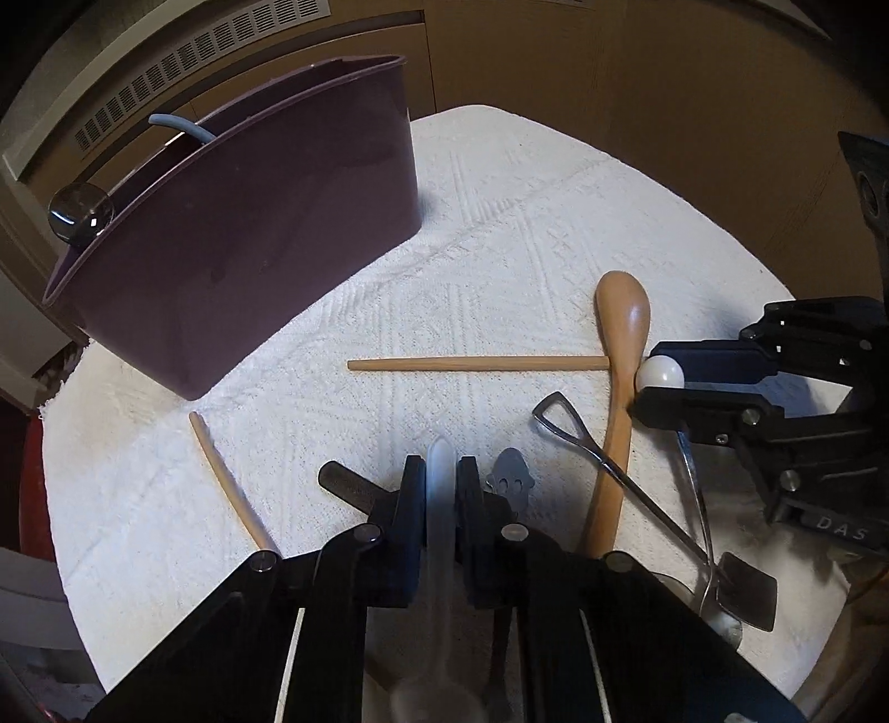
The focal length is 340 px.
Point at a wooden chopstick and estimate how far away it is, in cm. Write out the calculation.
Location: (421, 362)
Edges: (346, 365), (609, 362)
Apparent span = √((609 - 346)² + (365 - 362)²) = 263 px
Actual span ≈ 11.8 cm
Distance from the camera = focal length · actual span / apparent span = 340 · 11.8 / 263 = 15.3 cm
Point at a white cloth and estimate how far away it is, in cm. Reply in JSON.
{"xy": [529, 212], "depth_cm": 19.2}
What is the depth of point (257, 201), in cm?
10.9
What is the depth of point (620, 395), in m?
0.131
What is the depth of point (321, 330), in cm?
16.3
